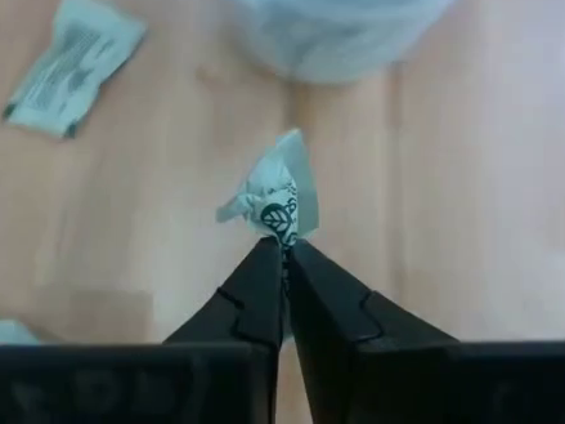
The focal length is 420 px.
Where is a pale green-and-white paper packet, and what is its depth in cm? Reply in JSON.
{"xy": [276, 199], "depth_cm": 11.4}
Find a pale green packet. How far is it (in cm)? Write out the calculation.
Pixel: (98, 35)
Endpoints: (44, 130), (108, 5)
Size in the image = √((108 - 44)² + (130 - 5)²) = 140 px
Actual size ≈ 5.8 cm
Depth = focal length × actual size / size in the image = 420 × 5.8 / 140 = 17.4 cm
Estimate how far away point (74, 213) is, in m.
0.157
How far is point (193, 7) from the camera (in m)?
0.180
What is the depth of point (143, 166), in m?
0.162
